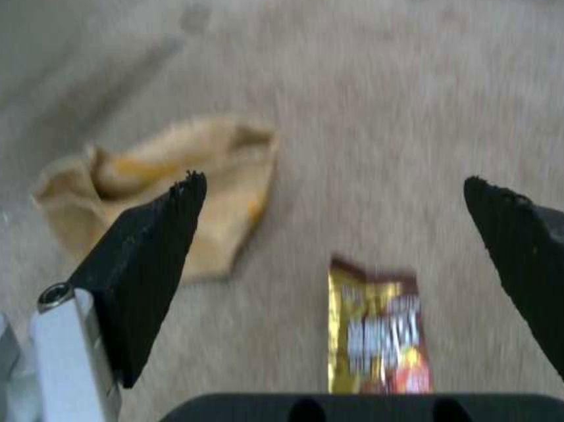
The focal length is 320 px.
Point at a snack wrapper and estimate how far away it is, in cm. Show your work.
Position in the image: (377, 350)
Edges: (328, 325), (422, 325)
Span in pixels = 422 − 328 = 94 px
Real span ≈ 6.5 cm
Distance = focal length × real span / span in pixels = 320 × 6.5 / 94 = 22.1 cm
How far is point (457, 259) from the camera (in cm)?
25.1
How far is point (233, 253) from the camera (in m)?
0.253
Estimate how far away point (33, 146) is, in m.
0.364
